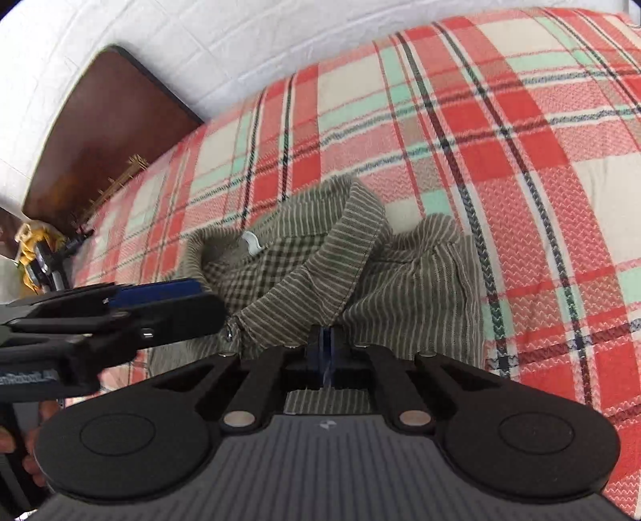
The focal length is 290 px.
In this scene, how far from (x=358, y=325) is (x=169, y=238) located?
321 mm

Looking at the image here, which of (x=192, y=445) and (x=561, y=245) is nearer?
(x=192, y=445)

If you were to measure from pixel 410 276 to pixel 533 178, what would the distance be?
12.7cm

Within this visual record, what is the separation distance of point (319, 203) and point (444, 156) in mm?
103

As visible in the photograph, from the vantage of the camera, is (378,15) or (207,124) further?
(207,124)

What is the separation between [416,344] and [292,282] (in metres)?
0.075

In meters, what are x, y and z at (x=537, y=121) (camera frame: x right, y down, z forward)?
(0.162, -0.109, 0.173)

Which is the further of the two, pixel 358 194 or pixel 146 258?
pixel 146 258

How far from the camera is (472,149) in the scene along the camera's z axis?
0.639 feet

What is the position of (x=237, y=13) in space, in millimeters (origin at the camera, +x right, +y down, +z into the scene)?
(-123, -342, 294)

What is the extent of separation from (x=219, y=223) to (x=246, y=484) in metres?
0.303

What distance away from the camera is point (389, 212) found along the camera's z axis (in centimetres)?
21.4

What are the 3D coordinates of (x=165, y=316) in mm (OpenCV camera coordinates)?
(-64, 22, 106)

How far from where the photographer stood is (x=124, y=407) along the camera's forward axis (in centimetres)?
5.0

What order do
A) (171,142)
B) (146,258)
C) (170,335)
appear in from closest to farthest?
(170,335) → (146,258) → (171,142)

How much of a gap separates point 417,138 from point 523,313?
15.5cm

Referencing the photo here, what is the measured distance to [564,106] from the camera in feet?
0.530

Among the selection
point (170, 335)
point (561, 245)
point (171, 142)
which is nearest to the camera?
point (170, 335)

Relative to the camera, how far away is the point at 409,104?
236 millimetres

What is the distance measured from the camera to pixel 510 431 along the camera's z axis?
46 mm

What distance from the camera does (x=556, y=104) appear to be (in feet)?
0.544

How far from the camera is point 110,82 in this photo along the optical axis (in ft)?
1.112

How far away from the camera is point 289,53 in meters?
0.365
